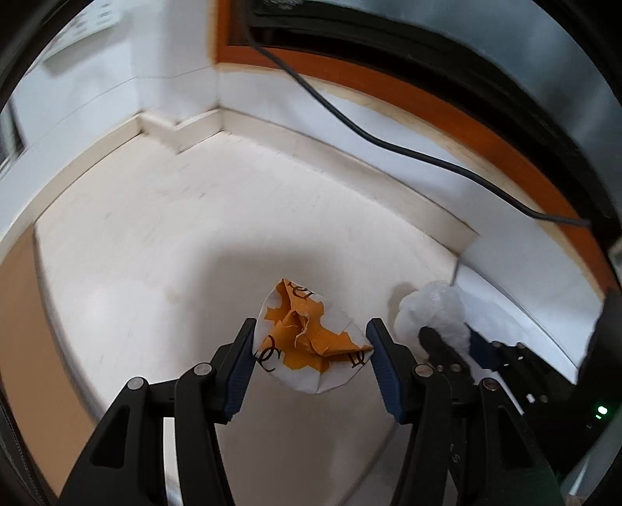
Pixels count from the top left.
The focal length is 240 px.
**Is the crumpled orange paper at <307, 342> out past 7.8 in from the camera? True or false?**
false

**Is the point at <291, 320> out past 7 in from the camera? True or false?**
false

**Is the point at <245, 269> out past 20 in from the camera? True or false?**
false

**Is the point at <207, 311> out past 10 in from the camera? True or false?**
false

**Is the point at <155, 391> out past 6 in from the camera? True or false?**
false

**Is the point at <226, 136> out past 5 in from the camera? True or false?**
true

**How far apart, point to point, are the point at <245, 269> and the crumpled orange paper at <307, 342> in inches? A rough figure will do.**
5

